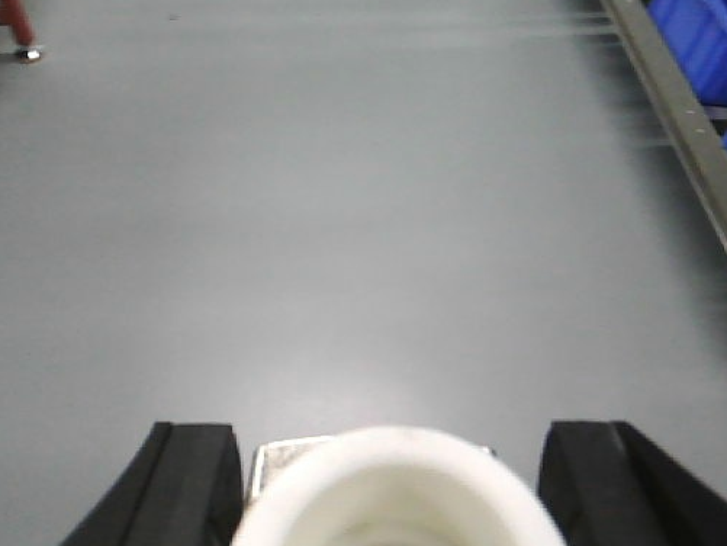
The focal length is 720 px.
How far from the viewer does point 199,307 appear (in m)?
1.476

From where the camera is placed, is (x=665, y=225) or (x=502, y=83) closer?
(x=665, y=225)

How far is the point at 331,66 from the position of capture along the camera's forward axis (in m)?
1.952

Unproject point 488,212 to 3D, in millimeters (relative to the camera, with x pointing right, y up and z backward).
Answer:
(282, 137, -1615)

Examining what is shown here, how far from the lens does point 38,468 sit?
127.7 centimetres

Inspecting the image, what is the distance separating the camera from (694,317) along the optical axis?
1432mm

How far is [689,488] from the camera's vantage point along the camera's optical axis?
100 mm

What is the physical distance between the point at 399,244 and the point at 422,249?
0.052 meters

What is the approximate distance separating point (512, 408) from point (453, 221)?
1.541ft

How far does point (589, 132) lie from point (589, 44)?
36.7 cm

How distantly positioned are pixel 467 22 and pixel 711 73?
0.911 metres

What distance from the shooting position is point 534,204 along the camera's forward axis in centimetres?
162.7

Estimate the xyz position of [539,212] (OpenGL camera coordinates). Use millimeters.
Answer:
(397, 137, -1611)

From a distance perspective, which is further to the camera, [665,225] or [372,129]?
[372,129]

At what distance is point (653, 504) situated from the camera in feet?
0.332

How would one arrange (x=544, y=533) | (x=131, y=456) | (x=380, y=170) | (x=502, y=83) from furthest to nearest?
1. (x=502, y=83)
2. (x=380, y=170)
3. (x=131, y=456)
4. (x=544, y=533)

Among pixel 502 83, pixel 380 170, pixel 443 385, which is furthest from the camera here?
pixel 502 83

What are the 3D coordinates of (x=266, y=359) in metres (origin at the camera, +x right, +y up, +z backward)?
(-0.188, -0.167, -1.399)

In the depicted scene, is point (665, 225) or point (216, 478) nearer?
point (216, 478)

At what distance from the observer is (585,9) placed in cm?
208.7

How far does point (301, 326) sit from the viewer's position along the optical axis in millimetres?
1443

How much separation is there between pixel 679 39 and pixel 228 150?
40.21 inches

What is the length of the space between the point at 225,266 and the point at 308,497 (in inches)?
57.26
